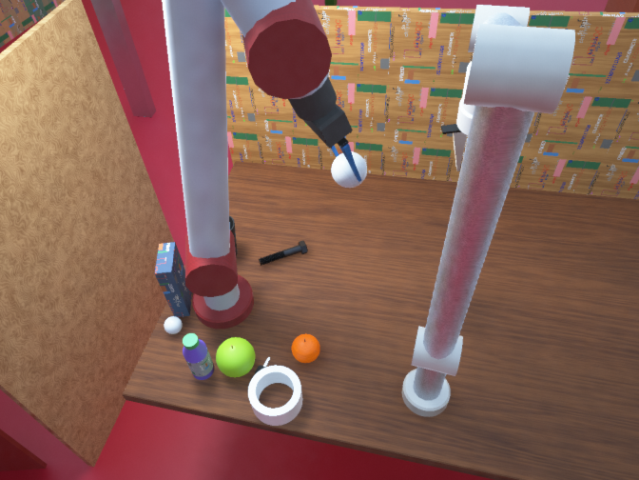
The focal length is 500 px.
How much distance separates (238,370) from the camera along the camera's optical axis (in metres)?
1.002

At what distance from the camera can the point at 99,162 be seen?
1.407 m

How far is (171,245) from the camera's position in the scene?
3.545 feet

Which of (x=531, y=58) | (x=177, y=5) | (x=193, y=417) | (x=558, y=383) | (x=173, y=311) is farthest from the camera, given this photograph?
(x=193, y=417)

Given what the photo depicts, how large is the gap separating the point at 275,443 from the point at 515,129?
55.61 inches

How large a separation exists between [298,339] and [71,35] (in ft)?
3.114

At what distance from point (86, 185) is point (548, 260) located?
122.3cm

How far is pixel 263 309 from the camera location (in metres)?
1.161

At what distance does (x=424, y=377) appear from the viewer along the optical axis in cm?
90.8

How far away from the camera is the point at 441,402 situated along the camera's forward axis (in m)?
0.963

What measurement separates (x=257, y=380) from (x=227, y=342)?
3.95 inches

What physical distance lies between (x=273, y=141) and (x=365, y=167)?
585 millimetres

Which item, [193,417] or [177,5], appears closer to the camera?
[177,5]

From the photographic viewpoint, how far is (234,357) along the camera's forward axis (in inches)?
39.32

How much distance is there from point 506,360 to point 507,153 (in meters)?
0.688

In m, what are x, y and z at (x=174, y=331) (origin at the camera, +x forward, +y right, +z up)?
(1.102, -0.326, -0.206)

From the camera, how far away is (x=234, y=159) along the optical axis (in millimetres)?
1527

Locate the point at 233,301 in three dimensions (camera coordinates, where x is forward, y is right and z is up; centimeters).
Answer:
(111.9, -19.5, -13.9)

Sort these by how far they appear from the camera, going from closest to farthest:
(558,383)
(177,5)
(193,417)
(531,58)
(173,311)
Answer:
1. (531,58)
2. (177,5)
3. (558,383)
4. (173,311)
5. (193,417)

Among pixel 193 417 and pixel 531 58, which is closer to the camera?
pixel 531 58

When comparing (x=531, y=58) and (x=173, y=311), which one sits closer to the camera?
(x=531, y=58)

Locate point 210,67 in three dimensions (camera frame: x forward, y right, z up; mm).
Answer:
(700, -155, 245)

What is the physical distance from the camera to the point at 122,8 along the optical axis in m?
2.475
